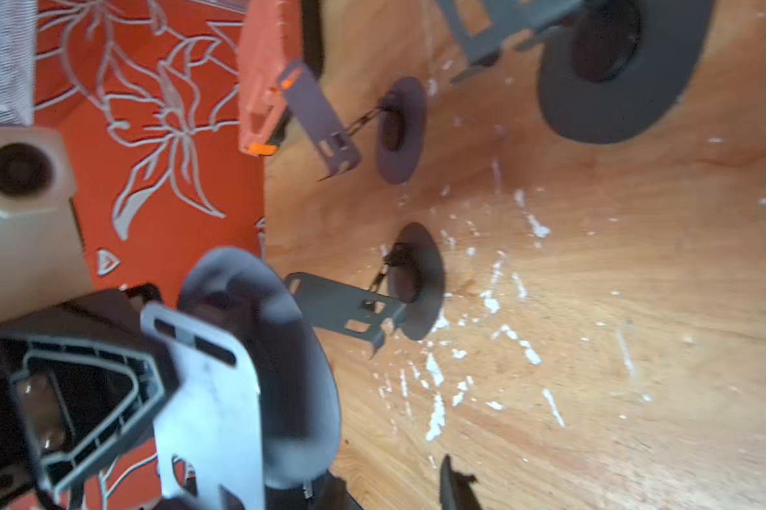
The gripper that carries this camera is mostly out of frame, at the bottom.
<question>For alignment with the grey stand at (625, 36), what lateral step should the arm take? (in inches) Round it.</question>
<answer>right: 4 inches</answer>
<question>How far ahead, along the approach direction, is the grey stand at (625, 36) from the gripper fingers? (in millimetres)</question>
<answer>~147 millimetres</answer>
